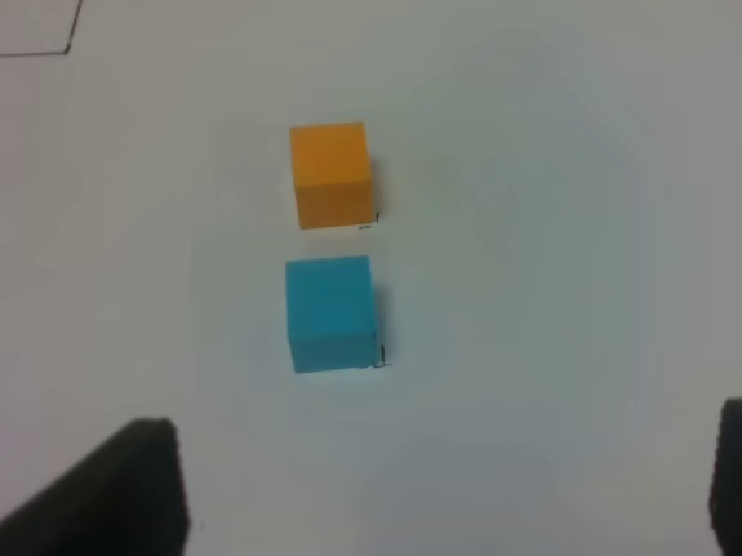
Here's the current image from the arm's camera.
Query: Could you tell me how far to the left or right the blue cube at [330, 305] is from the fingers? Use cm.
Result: left: 4.0
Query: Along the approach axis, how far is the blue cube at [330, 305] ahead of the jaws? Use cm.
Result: 22.1
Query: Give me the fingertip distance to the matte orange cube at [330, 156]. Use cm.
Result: 29.8
